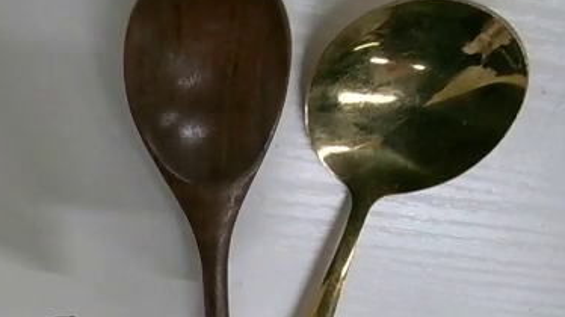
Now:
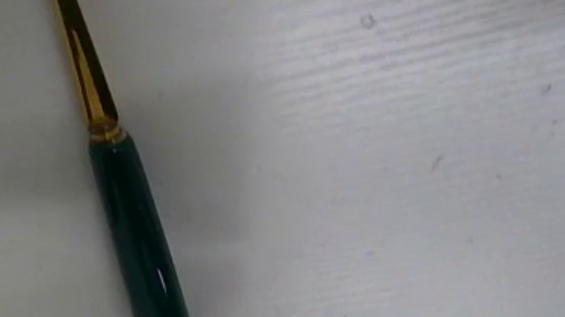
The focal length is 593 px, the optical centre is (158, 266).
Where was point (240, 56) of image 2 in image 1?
out of view
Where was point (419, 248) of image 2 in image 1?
out of view
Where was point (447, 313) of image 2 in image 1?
out of view
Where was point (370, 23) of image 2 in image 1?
out of view
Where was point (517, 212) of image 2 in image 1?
out of view
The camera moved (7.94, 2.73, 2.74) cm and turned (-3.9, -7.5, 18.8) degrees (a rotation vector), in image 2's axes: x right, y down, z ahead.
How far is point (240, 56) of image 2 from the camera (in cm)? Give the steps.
In image 1: out of view, so can't triangulate
Depth ≈ 13.0 cm
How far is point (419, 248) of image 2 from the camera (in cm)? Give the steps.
In image 1: out of view, so can't triangulate
Depth ≈ 17.0 cm
